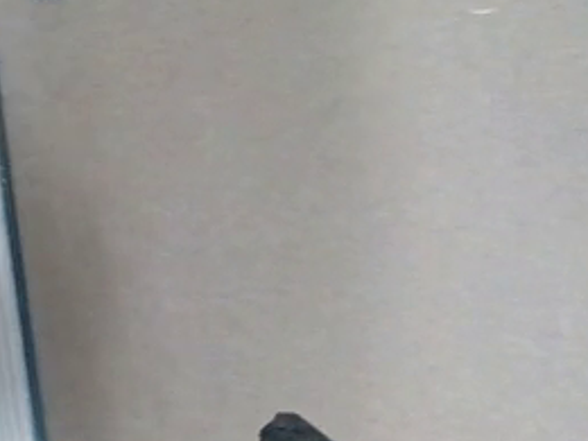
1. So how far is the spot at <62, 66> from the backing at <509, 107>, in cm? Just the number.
10.1
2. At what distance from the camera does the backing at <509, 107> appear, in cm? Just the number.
23.5
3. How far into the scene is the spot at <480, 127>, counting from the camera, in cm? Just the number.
23.3
